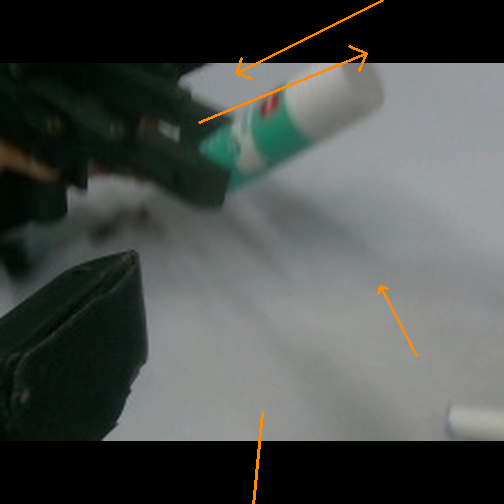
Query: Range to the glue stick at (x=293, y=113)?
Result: about 169 millimeters
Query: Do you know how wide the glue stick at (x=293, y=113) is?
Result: about 23 millimeters
